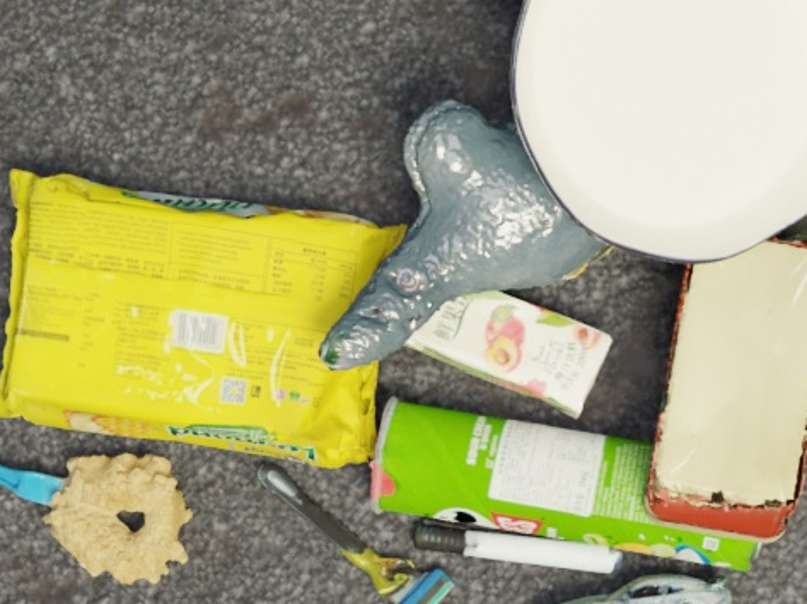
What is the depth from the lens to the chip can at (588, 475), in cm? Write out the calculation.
Edge pixels: (370, 475), (759, 542)
Physical size across the line of sight ≈ 23.9 cm
Apparent size = √((759 - 370)² + (542 - 475)²) = 395 px
Focal length ≈ 1570 px
Depth = focal length · physical size / apparent size = 1570 · 23.9 / 395 = 95.0 cm
